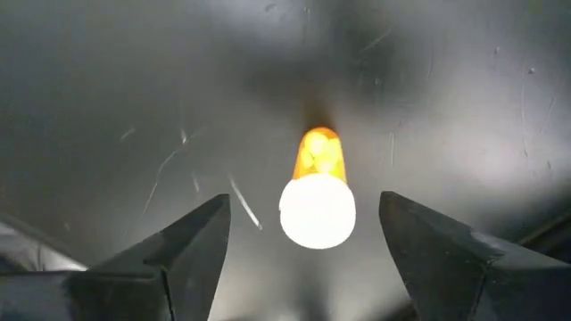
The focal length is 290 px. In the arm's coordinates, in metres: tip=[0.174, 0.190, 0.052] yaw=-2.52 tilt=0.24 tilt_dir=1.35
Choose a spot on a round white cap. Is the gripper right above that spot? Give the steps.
Round white cap: at (302, 218)
Where the gripper would land: (320, 154)
Error right in the image: about -0.003 m
Error up in the image: about -0.008 m
Image right, in the arm's axes = (cos(yaw), sin(yaw)) = (cos(-2.52), sin(-2.52)) = (-0.813, -0.582)
Image up, in the arm's axes = (-sin(yaw), cos(yaw)) = (0.582, -0.813)
Move = error right * image right + error up * image up = -0.003 * (-0.813, -0.582) + (-0.008) * (0.582, -0.813) = (-0.002, 0.008) m
Goal = tip + move = (0.174, 0.190) + (-0.002, 0.008) = (0.172, 0.198) m
Distance to move = sqrt((-0.002)^2 + 0.008^2) = 0.008 m
Lined up (within 0.02 m)? 0.008 < 0.02, so yes
